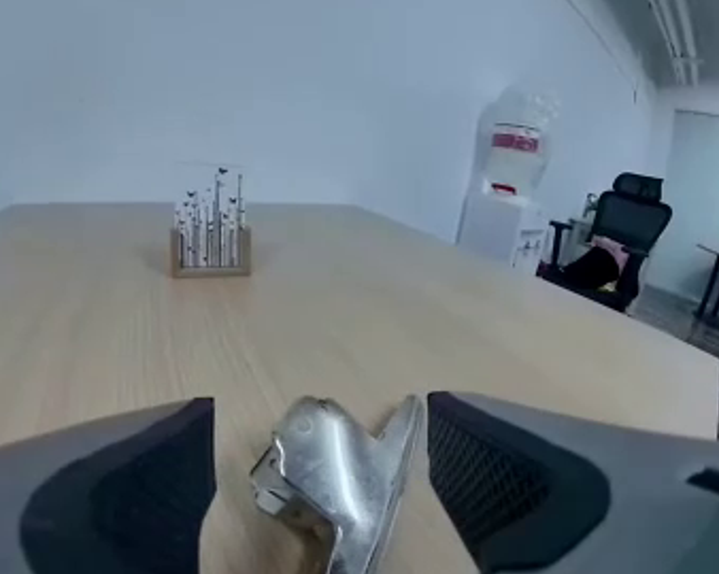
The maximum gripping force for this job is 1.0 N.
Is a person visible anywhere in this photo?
No, nobody is visible.
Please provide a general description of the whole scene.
A shiny metal object lies on a pale wooden table in front of the gripper, and a small wooden-framed holder with a dark plant-like pattern stands farther back. Beyond the table, along a pale wall, are a white water dispenser and a black office chair with fabric items on its seat.
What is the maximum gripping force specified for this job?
The maximum gripping force is 1.0 N.
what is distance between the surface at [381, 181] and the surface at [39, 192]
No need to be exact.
About 107 cm
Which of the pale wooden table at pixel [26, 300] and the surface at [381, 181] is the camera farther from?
The surface at [381, 181]
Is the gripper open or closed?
The gripper is open.
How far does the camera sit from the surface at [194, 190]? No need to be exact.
About 36 cm
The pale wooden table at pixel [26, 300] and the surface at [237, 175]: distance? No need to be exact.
About 30 cm
